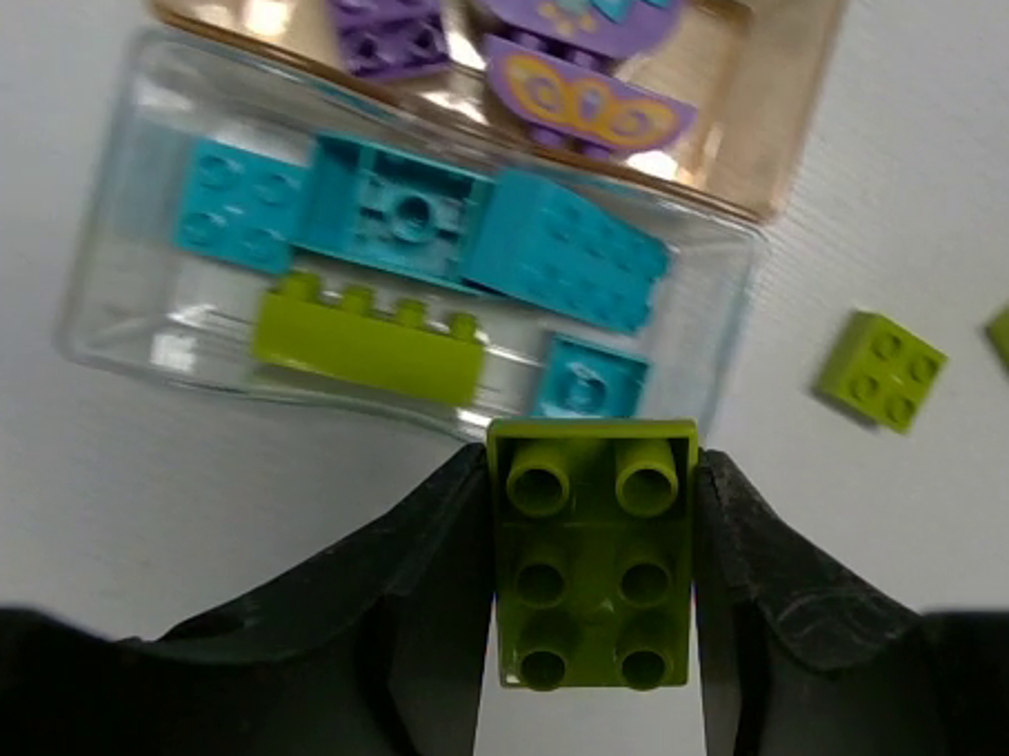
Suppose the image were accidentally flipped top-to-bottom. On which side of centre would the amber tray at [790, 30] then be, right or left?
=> right
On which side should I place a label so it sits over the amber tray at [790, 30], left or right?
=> right
